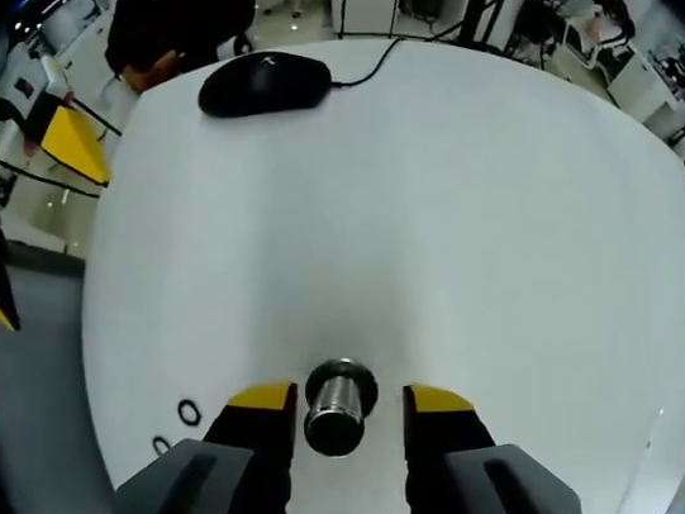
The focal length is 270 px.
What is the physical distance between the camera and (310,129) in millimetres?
177

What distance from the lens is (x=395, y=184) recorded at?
0.535 feet

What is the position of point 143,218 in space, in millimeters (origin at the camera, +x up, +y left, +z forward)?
(32, 155, 167)

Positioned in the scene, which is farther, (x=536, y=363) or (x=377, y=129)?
(x=377, y=129)

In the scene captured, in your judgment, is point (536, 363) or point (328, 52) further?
point (328, 52)

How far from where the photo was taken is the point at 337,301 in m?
0.15

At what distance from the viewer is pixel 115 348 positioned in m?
0.14

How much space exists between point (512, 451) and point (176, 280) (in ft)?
0.63

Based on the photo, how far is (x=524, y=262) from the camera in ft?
0.48

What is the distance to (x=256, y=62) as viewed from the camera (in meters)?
0.16

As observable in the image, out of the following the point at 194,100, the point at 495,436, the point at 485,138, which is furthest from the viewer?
the point at 194,100

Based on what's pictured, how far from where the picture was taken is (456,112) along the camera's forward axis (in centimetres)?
18.0

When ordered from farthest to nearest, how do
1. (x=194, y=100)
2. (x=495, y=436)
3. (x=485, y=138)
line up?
1. (x=194, y=100)
2. (x=485, y=138)
3. (x=495, y=436)

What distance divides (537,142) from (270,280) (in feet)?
0.79

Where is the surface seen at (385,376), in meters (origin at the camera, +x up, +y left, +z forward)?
(-0.065, -0.024, 0.134)

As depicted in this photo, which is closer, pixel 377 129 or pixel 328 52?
pixel 377 129

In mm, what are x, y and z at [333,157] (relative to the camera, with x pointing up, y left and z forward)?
(66, 6, 170)

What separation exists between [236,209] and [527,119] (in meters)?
0.26

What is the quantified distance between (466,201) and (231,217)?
15.2 centimetres

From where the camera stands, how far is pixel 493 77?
0.636 ft

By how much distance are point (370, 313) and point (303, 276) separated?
0.140 ft

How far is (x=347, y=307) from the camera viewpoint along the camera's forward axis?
145mm

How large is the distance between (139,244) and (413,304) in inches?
7.74
